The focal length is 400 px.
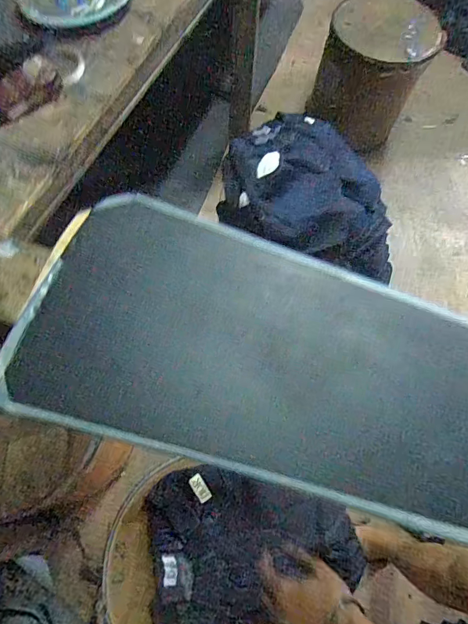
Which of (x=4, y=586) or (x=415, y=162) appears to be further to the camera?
(x=415, y=162)

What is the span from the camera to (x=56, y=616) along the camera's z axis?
3.294ft

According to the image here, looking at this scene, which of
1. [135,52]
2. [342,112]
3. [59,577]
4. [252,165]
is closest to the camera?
[135,52]

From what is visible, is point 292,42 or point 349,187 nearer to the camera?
point 349,187

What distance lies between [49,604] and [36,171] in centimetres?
105.9

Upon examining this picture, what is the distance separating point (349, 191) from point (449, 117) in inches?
40.27

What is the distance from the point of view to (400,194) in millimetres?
1525

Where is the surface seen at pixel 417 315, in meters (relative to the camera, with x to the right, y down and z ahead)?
(0.177, 0.002, 0.401)

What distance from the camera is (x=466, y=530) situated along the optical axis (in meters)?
0.331

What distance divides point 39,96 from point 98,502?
100.7 centimetres

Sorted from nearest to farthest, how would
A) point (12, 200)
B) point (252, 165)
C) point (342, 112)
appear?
1. point (12, 200)
2. point (252, 165)
3. point (342, 112)

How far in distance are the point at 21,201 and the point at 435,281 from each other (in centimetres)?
135.0

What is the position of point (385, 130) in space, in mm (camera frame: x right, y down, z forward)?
(595, -719, 1612)

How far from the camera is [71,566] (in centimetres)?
104.0

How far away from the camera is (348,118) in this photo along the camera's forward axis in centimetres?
152.4

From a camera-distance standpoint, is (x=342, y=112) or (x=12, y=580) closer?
(x=12, y=580)

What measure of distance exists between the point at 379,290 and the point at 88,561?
3.524 ft

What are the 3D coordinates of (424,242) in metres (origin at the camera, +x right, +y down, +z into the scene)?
(0.674, -0.249, 1.469)

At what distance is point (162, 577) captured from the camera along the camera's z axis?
2.095 feet

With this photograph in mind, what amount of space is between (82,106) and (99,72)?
0.090 m

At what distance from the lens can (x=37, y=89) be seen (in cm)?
54.4

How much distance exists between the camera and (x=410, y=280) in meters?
1.442

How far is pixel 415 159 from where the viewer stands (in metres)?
1.598
